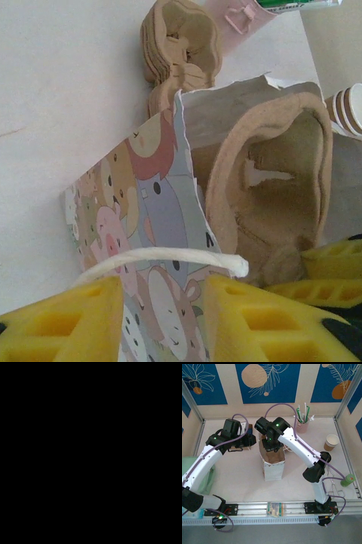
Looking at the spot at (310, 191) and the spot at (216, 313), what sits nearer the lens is the spot at (216, 313).
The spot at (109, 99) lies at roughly 386 mm from the camera.
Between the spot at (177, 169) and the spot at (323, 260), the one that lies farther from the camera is the spot at (323, 260).
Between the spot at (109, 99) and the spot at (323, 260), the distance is 317 mm.
